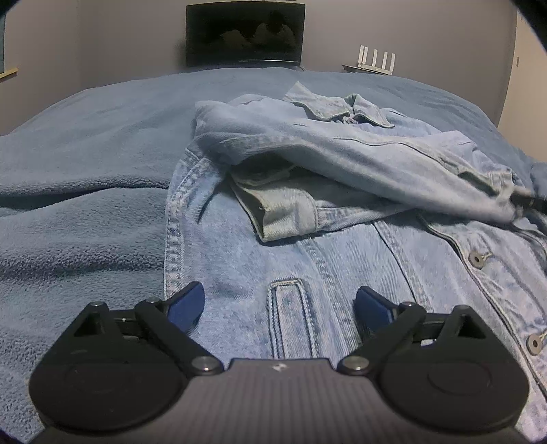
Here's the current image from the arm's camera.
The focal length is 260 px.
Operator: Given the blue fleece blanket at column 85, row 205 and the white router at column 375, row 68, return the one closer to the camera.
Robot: blue fleece blanket
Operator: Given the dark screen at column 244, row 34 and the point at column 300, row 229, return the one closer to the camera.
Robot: point at column 300, row 229
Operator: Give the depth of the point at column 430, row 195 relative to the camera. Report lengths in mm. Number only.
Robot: 192
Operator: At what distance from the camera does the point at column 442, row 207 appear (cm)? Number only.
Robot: 19.2
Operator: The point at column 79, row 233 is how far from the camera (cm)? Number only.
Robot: 14.0
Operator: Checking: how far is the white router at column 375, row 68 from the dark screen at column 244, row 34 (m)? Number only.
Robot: 0.970
